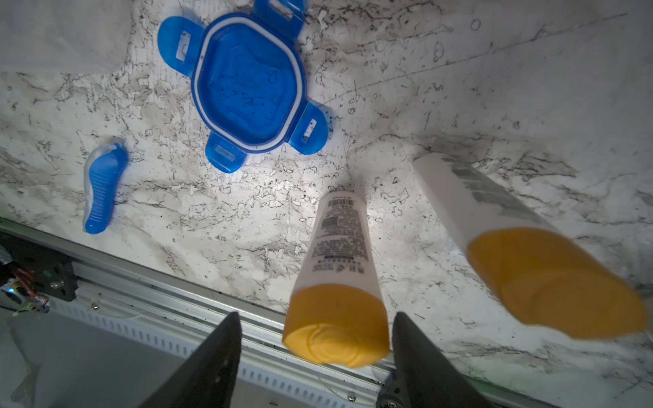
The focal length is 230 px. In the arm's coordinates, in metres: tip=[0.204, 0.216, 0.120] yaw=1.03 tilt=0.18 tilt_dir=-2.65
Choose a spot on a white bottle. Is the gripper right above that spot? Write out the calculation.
White bottle: at (335, 240)
Where the gripper would land: (319, 328)
Gap right in the image ≈ 0.002 m
Gap up in the image ≈ 0.015 m
Image right, in the arm's axes = (cos(yaw), sin(yaw)) = (cos(1.03), sin(1.03)) = (0.515, 0.857)
Image up, in the arm's axes = (-sin(yaw), cos(yaw)) = (-0.857, 0.515)
Move = gap right * image right + gap up * image up = 0.002 * (0.515, 0.857) + 0.015 * (-0.857, 0.515) = (-0.012, 0.009) m
Target = tip + move = (0.204, 0.216) + (-0.012, 0.009) = (0.192, 0.225) m
Length of the move = sqrt((-0.012)^2 + 0.009^2) = 0.015 m
Lined up (within 0.02 m)? 0.015 < 0.02, so yes
